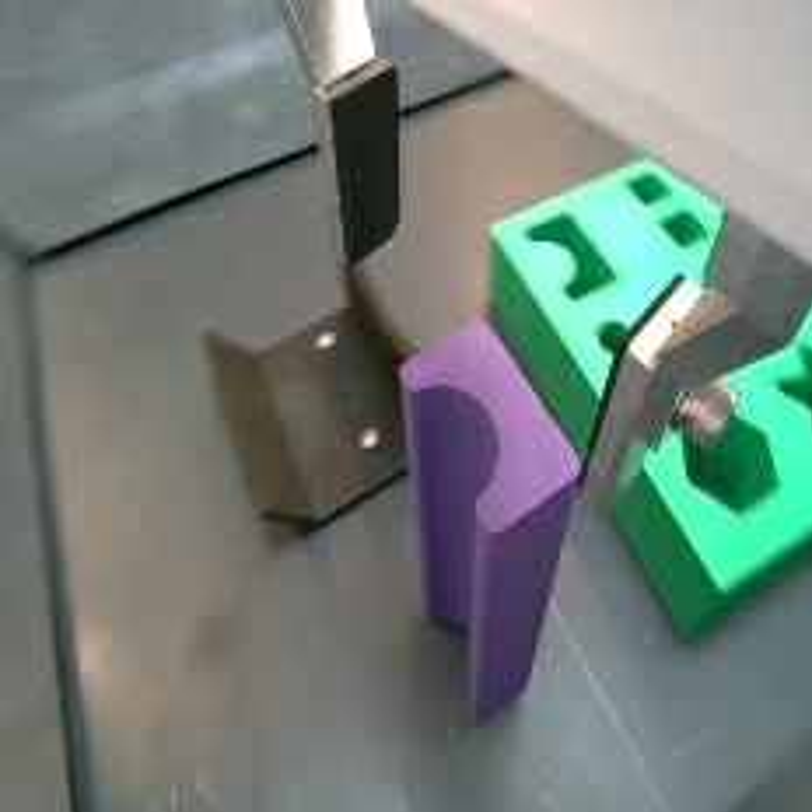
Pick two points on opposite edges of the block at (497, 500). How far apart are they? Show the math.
Actual span ≈ 15.1 cm
Edge pixels: (478, 323), (519, 692)
Apparent span = √((519 − 478)² + (692 − 323)²) = 371 px
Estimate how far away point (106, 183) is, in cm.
45.7
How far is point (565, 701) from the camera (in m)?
0.28
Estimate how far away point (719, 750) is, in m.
0.27
